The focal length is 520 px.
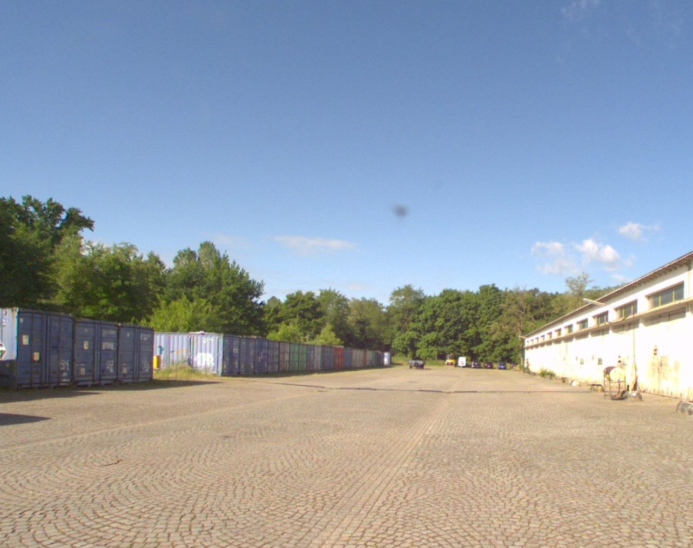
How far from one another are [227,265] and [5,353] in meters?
61.9

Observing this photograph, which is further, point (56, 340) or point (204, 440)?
point (56, 340)

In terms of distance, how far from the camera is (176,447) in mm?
8123

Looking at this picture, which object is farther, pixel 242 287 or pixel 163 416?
pixel 242 287

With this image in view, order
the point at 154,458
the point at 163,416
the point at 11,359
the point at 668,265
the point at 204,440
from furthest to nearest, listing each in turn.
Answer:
the point at 668,265
the point at 11,359
the point at 163,416
the point at 204,440
the point at 154,458

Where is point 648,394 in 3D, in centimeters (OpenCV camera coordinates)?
(1428, 555, 2299)

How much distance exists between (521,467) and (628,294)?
25.0m

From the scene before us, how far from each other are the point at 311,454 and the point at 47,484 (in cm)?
339

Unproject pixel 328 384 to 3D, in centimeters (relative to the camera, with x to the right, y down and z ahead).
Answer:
(-94, 631, 2967)

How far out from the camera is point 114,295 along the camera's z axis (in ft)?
179

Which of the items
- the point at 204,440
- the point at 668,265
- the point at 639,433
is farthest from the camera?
the point at 668,265

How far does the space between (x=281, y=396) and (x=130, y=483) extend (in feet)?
48.3

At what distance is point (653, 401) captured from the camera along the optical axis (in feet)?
60.8

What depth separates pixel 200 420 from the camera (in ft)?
38.5

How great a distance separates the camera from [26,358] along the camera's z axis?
18.2 meters

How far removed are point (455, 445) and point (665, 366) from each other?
1791 cm

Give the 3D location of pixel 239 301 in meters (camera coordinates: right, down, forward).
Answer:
(-15.16, 4.26, 77.60)

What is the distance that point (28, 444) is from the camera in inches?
335

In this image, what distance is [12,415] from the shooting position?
38.0ft

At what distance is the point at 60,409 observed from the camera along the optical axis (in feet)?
42.4

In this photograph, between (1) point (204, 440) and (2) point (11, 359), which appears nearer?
(1) point (204, 440)

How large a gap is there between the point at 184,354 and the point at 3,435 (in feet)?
77.2

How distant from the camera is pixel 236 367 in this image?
33623 millimetres
